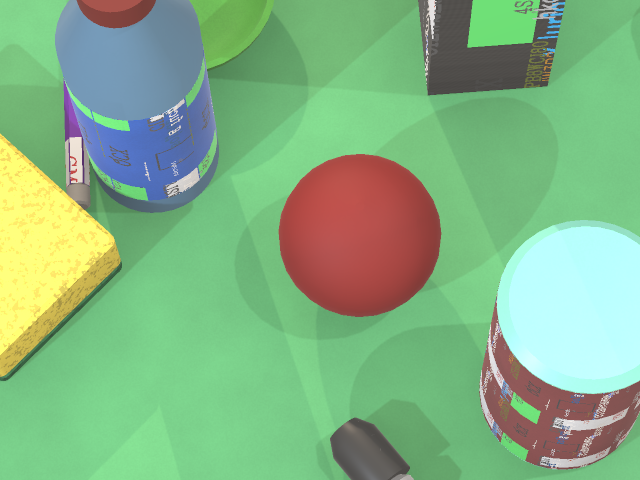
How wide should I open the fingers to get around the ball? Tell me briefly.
The ball: about 2.6 inches.
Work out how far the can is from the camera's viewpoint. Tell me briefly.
Estimated at 29.2 inches.
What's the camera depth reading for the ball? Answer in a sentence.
Its depth is about 32.2 inches.
